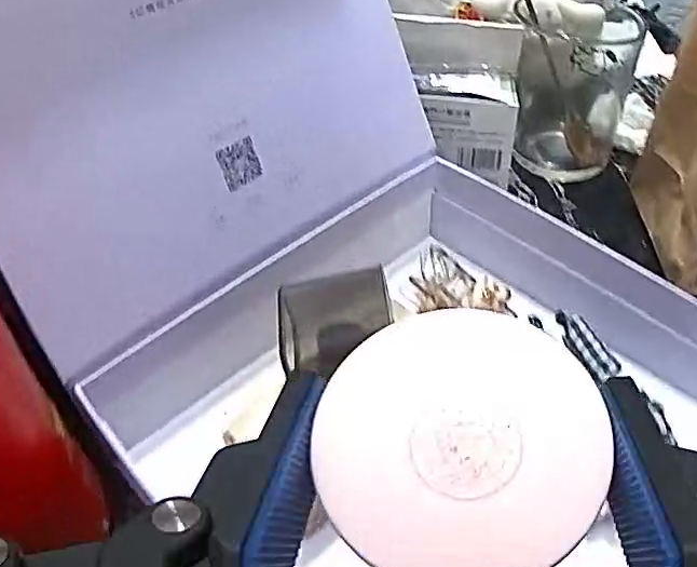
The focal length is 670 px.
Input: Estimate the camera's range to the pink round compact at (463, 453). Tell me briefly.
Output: The pink round compact at (463, 453) is at a depth of 10.1 cm.
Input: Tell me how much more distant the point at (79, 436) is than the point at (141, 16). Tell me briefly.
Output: The front-to-back separation from the point at (141, 16) back to the point at (79, 436) is 4.0 cm.
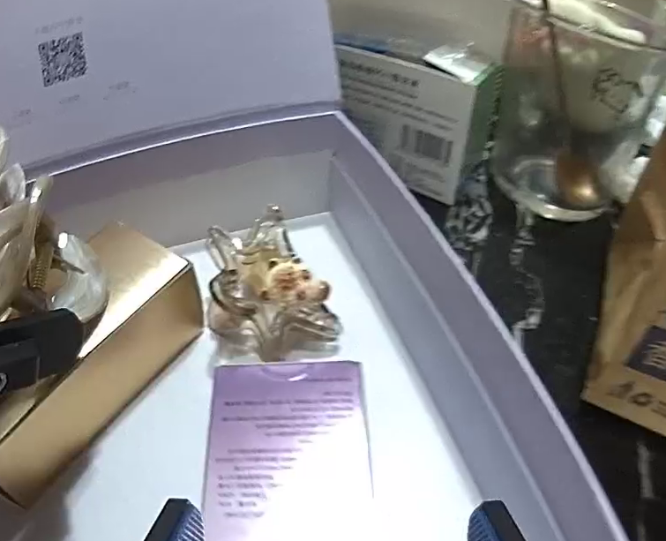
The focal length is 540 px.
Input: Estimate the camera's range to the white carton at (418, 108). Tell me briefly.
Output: The white carton at (418, 108) is at a depth of 25.3 cm.
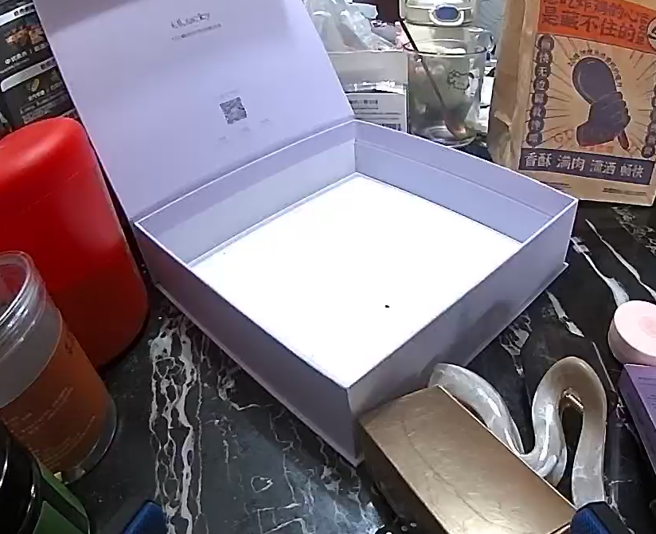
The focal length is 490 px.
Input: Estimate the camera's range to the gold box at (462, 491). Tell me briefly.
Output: The gold box at (462, 491) is at a depth of 15.7 cm.
